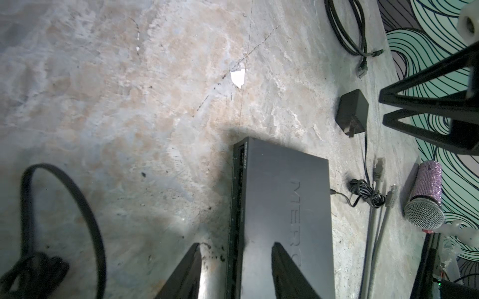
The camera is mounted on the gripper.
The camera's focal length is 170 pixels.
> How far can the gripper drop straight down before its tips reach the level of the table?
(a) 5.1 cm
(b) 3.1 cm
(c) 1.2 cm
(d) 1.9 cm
(b) 3.1 cm
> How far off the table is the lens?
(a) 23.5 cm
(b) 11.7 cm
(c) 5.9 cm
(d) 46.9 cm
(b) 11.7 cm
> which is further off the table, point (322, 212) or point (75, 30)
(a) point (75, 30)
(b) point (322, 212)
(b) point (322, 212)
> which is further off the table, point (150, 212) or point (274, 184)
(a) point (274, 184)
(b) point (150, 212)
(a) point (274, 184)
